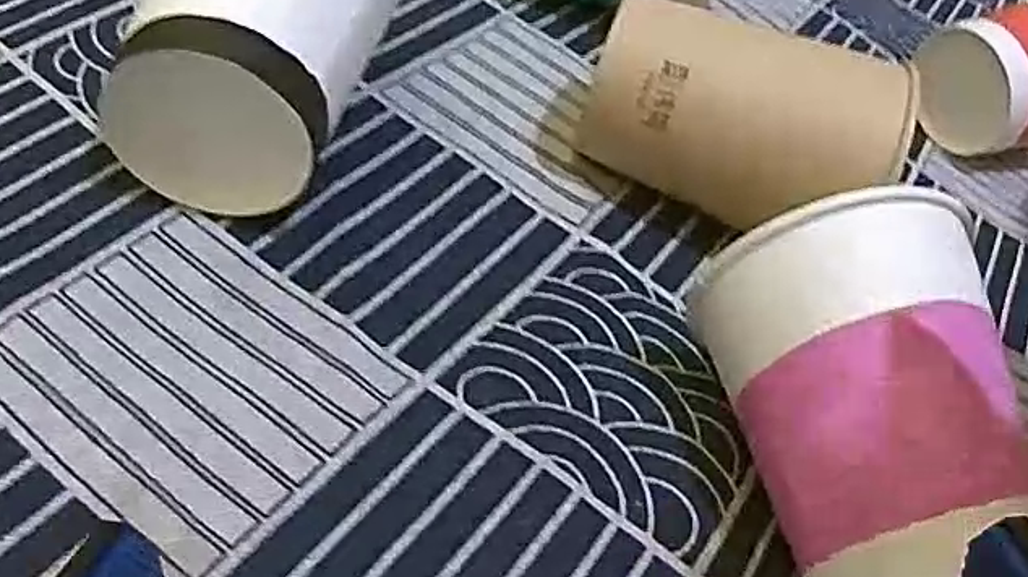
Question: Where would you grab the brown cup, its left or right side, to pull it out toward the nearest side edge of the image?
[A] left [B] right
Answer: B

Question: Relative to the brown cup, is steering to the left a move toward or away from it?
[A] away from [B] toward
Answer: A

